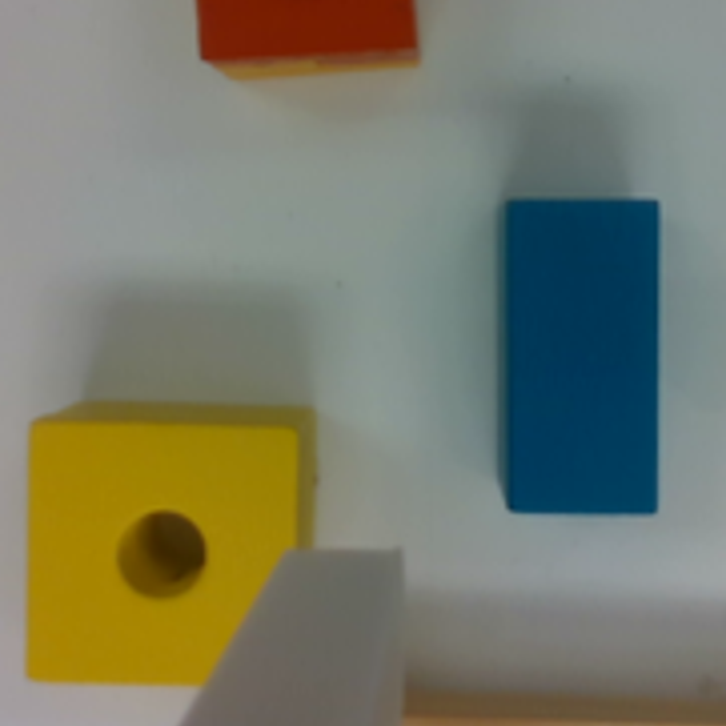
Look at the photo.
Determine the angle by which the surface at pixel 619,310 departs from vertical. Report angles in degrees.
~89 deg

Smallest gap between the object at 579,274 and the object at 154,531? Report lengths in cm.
~3.8 cm

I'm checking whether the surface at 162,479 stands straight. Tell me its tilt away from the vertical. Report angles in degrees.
~89 deg

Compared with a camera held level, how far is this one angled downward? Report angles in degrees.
~82 deg

